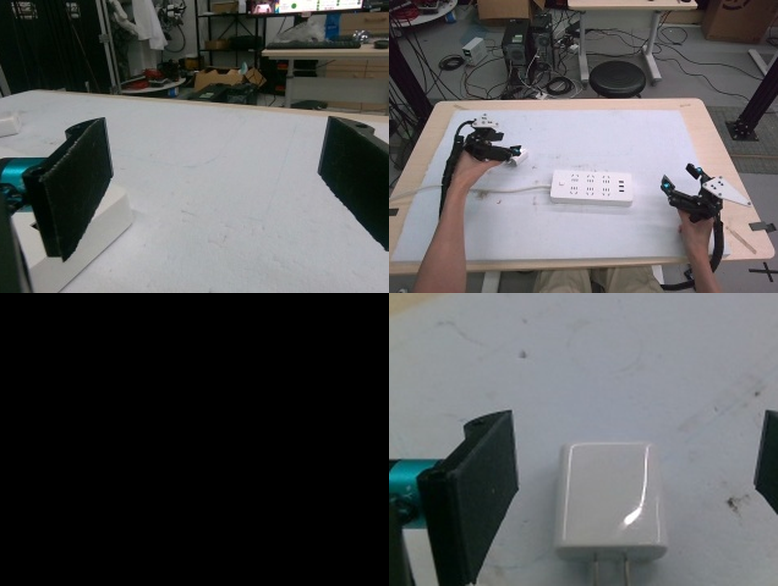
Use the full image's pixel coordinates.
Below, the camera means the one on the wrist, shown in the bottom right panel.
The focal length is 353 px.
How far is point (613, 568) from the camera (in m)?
0.162
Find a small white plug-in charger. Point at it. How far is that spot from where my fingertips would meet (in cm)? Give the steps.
Where the fingertips would meet: pixel (636, 452), depth ≈ 11.4 cm
Small white plug-in charger: pixel (611, 499), depth ≈ 15.0 cm
Ahead = object depth - fingertip depth = 15.0 - 11.4 = 3.6 cm
Right of the fingertips ≈ -0.7 cm
Down from the fingertips ≈ 2.2 cm
Distance = sqrt(ahead^2 + right^2 + down^2) = sqrt(3.6^2 + (-0.7)^2 + 2.2^2) = 4.3 cm
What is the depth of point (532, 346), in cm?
23.6
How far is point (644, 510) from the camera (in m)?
0.147
